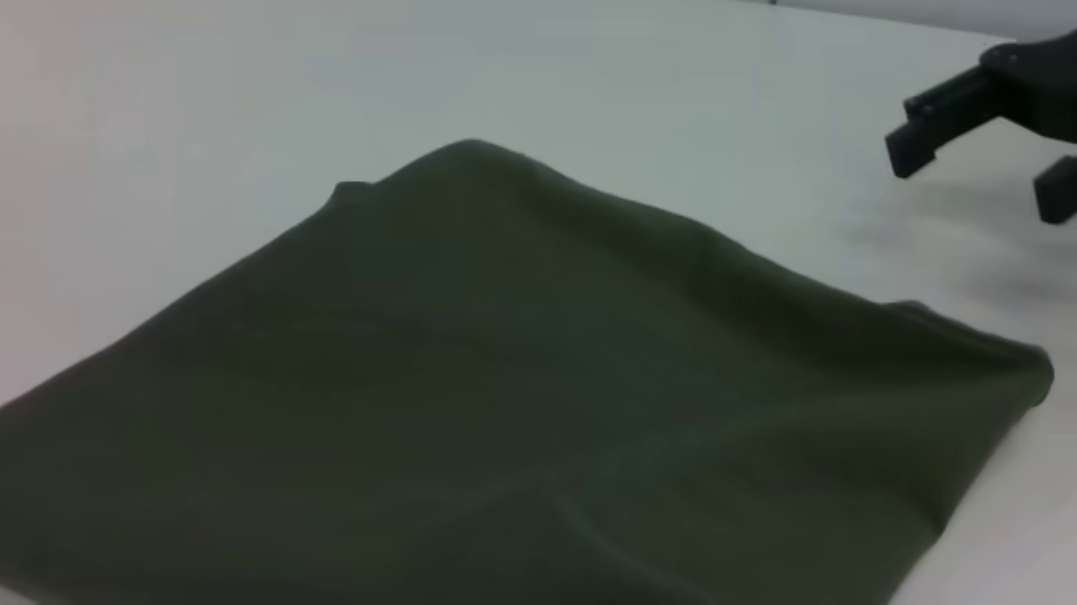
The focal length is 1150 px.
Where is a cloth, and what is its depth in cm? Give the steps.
Location: (502, 382)
Edges: (63, 373), (1051, 373)
Apparent span = 1051 - 63 = 988 px
Real span: about 34.5 cm
Depth = focal length * real span / apparent span = 1150 * 34.5 / 988 = 40.2 cm
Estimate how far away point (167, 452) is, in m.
0.37
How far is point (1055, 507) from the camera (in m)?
0.34
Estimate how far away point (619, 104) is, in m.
0.68
